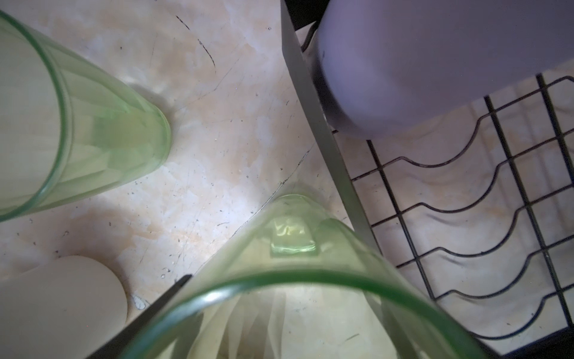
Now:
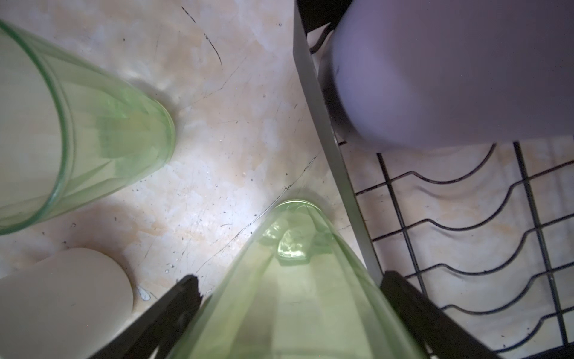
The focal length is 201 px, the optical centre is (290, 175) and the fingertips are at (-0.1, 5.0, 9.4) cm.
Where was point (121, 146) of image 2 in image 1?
[117, 138]
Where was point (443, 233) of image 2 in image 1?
[438, 219]
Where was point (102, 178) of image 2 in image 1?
[97, 168]
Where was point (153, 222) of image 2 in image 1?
[148, 225]
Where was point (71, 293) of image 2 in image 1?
[63, 299]
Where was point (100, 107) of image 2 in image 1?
[98, 98]
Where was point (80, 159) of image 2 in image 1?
[77, 145]
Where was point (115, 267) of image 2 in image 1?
[109, 274]
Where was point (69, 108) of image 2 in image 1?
[68, 93]
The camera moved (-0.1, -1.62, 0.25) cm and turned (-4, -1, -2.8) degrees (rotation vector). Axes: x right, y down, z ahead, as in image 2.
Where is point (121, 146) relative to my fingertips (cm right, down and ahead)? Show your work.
In image 1: (117, 138)
Lens distortion: small
Without the rotation = (117, 138) rotated by (4, 1, 2.8) degrees = (123, 116)
Shift in y = 116 - 146 = -30 px
Pixels from centre = 116 - 175 = -59 px
Depth = (focal length · move down - pixels from centre · move ahead) / shift = (201 · (-1.62) - (-59) · 0.25) / (-30) = (-325.62 - (-14.75)) / (-30) = -310.87 / (-30) = 10.4 cm
Right of the camera = (x - centre x) · depth / focal length = (121 - 290) · 10.4 / 201 = -8.7 cm
Down from the camera = (y - centre y) · depth / focal length = (146 - 175) · 10.4 / 201 = -1.5 cm
From the fingertips = (right, down, depth) - fingertips = (-8.7, -1.5, 10.4) - (-0.1, 5.0, 9.4) = (-8.6, -6.5, 1.0) cm
Between the fingers? no
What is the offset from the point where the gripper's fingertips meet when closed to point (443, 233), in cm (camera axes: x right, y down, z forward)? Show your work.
In image 1: (438, 219)
Lens distortion: small
Without the rotation = (438, 219) rotated by (4, 1, 2.8) degrees = (439, 212)
Shift in y = 212 - 233 = -21 px
Pixels from centre = 212 - 175 = 37 px
Depth = (focal length · move down - pixels from centre · move ahead) / shift = (201 · (-1.62) - 37 · 0.25) / (-21) = (-325.62 - 9.25) / (-21) = -334.87 / (-21) = 15.9 cm
Right of the camera ≈ 12.1 cm
Down from the camera ≈ 4.3 cm
From the fingertips = (right, down, depth) - fingertips = (12.1, 4.3, 15.9) - (-0.1, 5.0, 9.4) = (12.2, -0.7, 6.5) cm
Between the fingers? no
